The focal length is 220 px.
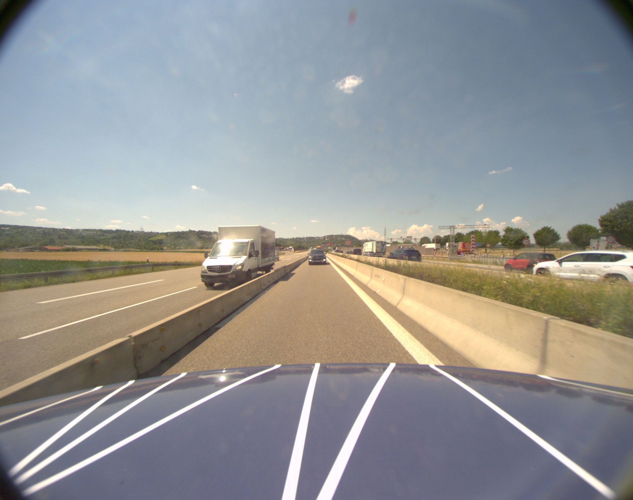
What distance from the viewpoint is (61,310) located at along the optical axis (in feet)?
23.1

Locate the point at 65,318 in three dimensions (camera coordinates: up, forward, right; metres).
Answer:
(-1.84, 6.19, -7.02)

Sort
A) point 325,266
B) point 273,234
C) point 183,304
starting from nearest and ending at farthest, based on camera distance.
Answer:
point 183,304 < point 273,234 < point 325,266

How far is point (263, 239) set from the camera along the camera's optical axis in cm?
1268

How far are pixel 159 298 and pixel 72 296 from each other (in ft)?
15.3

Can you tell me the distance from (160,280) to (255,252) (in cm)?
773

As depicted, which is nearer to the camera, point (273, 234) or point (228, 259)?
point (228, 259)

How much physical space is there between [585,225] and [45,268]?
124092 millimetres

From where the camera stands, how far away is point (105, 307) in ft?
24.0

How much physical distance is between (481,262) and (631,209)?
34335 mm

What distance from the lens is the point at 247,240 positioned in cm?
1188

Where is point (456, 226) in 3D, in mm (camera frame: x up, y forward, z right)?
(5199, 43989, 27374)

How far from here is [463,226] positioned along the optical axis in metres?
43.5

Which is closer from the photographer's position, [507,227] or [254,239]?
[254,239]

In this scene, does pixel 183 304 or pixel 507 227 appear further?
pixel 507 227

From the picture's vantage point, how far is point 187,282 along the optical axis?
13091 mm

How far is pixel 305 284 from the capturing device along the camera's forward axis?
36.6ft

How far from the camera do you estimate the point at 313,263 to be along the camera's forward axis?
87.5 ft

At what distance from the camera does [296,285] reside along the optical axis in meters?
10.8

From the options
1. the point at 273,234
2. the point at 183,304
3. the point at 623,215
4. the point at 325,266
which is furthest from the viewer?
the point at 623,215

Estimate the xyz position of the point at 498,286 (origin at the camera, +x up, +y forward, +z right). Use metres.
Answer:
(-0.84, 5.49, 4.47)

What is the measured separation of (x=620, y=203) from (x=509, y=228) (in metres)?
16.4

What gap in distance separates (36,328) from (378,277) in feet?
30.9
